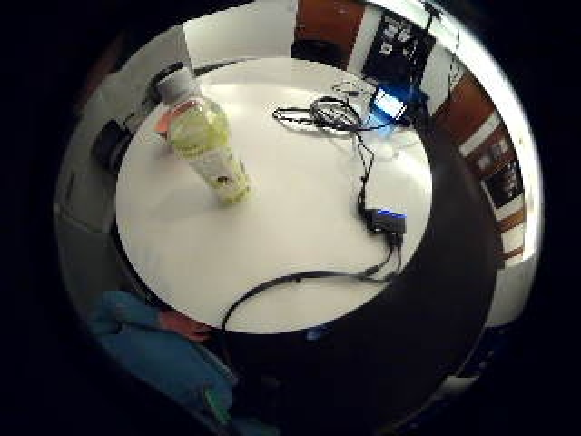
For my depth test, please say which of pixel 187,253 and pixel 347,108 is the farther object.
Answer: pixel 347,108
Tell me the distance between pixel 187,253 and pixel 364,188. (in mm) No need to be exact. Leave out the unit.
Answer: 375
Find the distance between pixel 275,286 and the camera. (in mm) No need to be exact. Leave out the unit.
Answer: 211
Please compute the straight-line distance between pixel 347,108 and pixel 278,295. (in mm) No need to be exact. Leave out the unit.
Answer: 545
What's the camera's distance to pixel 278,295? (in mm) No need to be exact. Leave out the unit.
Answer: 206
